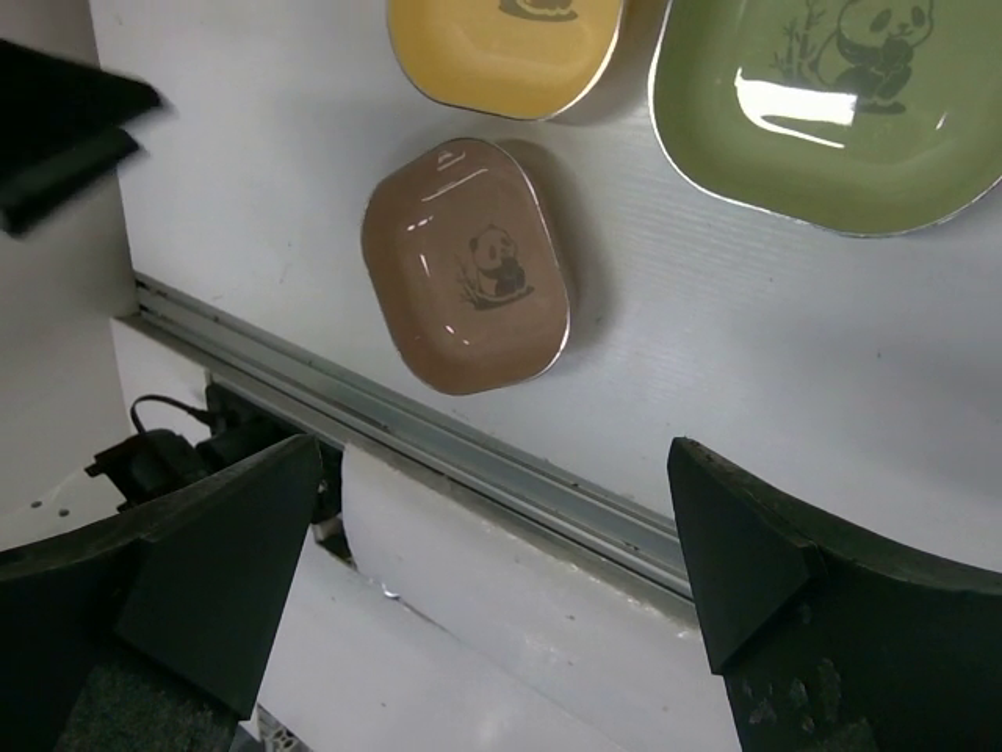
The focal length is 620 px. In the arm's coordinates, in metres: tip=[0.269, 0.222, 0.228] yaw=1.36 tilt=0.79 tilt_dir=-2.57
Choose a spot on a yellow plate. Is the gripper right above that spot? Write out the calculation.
Yellow plate: at (512, 58)
Where the gripper would land: (746, 296)
Error right in the picture ≈ -0.137 m
Error up in the picture ≈ 0.117 m
Picture right, in the arm's axes = (cos(yaw), sin(yaw)) = (cos(1.36), sin(1.36)) = (0.209, 0.978)
Picture up, in the arm's axes = (-sin(yaw), cos(yaw)) = (-0.978, 0.209)
Move = error right · picture right + error up · picture up = -0.137 · (0.209, 0.978) + 0.117 · (-0.978, 0.209) = (-0.143, -0.110) m
New position = tip + move = (0.269, 0.222) + (-0.143, -0.110) = (0.126, 0.112) m
Distance to move = √((-0.143)² + (-0.110)²) = 0.180 m
Lined up (within 0.02 m)? 0.180 ≥ 0.02, so no
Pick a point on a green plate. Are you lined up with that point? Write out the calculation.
Green plate: at (847, 116)
Where the gripper would land: (746, 296)
Error right in the picture ≈ 0.034 m
Error up in the picture ≈ 0.084 m
Picture right, in the arm's axes = (cos(yaw), sin(yaw)) = (cos(1.36), sin(1.36)) = (0.209, 0.978)
Picture up, in the arm's axes = (-sin(yaw), cos(yaw)) = (-0.978, 0.209)
Move = error right · picture right + error up · picture up = 0.034 · (0.209, 0.978) + 0.084 · (-0.978, 0.209) = (-0.075, 0.051) m
New position = tip + move = (0.269, 0.222) + (-0.075, 0.051) = (0.194, 0.273) m
Distance to move = √((-0.075)² + 0.051²) = 0.091 m
Lined up (within 0.02 m)? 0.091 ≥ 0.02, so no
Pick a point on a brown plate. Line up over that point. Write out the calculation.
Brown plate: at (457, 243)
Where the gripper would land: (746, 296)
Error right in the picture ≈ -0.182 m
Error up in the picture ≈ 0.012 m
Picture right, in the arm's axes = (cos(yaw), sin(yaw)) = (cos(1.36), sin(1.36)) = (0.209, 0.978)
Picture up, in the arm's axes = (-sin(yaw), cos(yaw)) = (-0.978, 0.209)
Move = error right · picture right + error up · picture up = -0.182 · (0.209, 0.978) + 0.012 · (-0.978, 0.209) = (-0.050, -0.175) m
New position = tip + move = (0.269, 0.222) + (-0.050, -0.175) = (0.219, 0.047) m
Distance to move = √((-0.050)² + (-0.175)²) = 0.182 m
Lined up already (within 0.02 m)? 0.182 ≥ 0.02, so no
